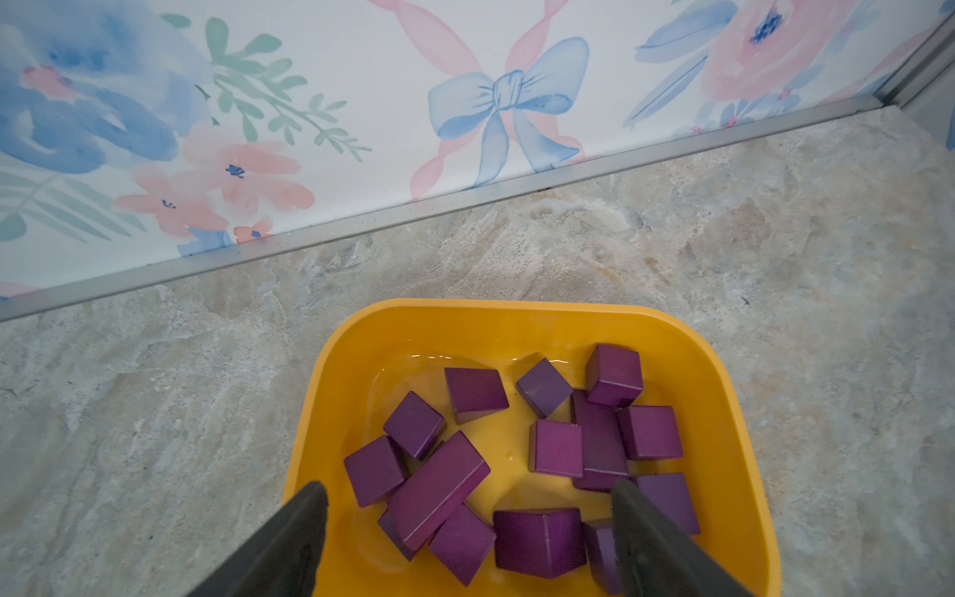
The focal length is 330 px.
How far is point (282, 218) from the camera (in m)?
0.330
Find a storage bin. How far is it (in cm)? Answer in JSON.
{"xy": [516, 312], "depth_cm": 21.5}
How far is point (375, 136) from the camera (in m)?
0.289
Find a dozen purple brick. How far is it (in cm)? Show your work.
Pixel: (613, 374)
Edge pixels: (615, 346), (615, 406)
Size in the image = 406 - 346 = 60 px
Real size ≈ 3.9 cm
Depth = focal length * real size / size in the image = 330 * 3.9 / 60 = 21.4 cm
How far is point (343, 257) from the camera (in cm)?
31.0
